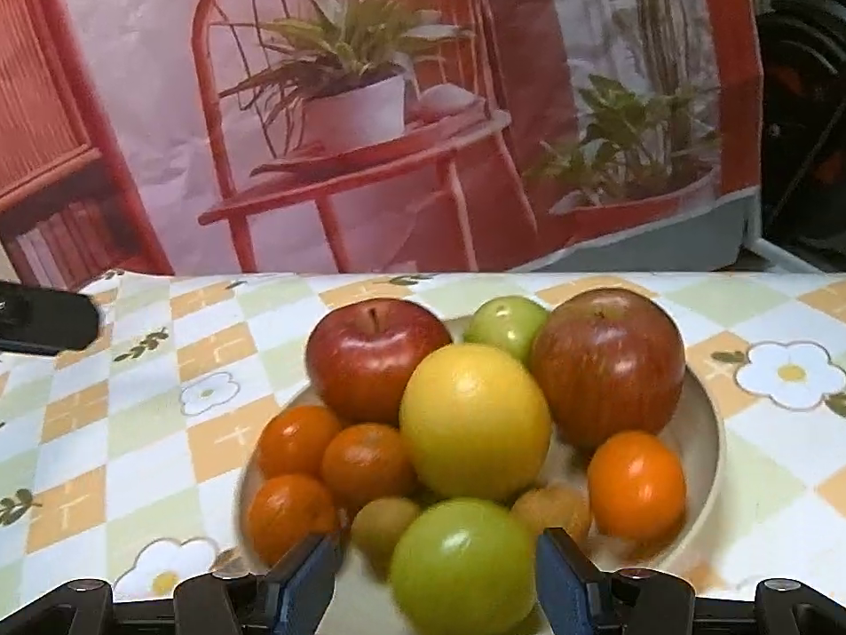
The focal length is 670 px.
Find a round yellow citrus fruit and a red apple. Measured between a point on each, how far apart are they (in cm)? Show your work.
Round yellow citrus fruit: at (477, 426), depth ≈ 22.9 cm
Red apple: at (368, 346), depth ≈ 27.6 cm
Difference across the image ≈ 5.2 cm
Depth difference = 27.6 − 22.9 = 4.7 cm
Straight-line distance = √(difference across the image² + depth difference²) = √(5.2² + 4.7²) = 7.0 cm
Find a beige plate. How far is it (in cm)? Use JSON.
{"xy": [364, 619], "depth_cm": 22.5}
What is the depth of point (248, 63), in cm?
75.3
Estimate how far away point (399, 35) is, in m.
0.798
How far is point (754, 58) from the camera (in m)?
0.958
